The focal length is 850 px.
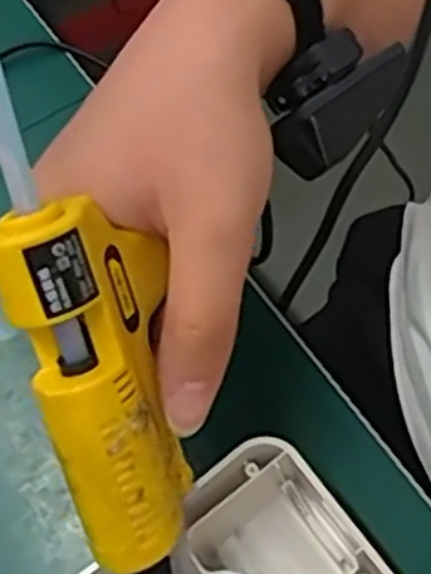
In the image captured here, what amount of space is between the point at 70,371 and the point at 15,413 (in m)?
0.128

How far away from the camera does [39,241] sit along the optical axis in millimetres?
240

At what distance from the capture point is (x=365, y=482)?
1.114 feet

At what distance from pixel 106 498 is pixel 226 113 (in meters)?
0.126

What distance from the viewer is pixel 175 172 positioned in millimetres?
274

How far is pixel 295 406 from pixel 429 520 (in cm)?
6.7

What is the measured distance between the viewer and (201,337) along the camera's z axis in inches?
10.95

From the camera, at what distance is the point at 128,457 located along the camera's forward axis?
0.266 m

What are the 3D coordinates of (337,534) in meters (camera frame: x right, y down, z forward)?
(0.045, 0.088, 0.319)

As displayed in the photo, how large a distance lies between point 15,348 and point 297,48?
0.185 metres

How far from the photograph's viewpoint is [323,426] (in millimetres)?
351

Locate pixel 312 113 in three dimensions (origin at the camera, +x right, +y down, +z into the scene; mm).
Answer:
(37, -66, 319)

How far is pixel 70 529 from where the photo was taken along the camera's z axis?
1.167ft

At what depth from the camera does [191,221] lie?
0.276 m

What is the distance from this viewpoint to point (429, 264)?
17.70 inches

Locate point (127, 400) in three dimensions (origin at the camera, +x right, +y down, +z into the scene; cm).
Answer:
(-2.6, 3.3, 26.4)

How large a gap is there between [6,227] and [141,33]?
11.3cm
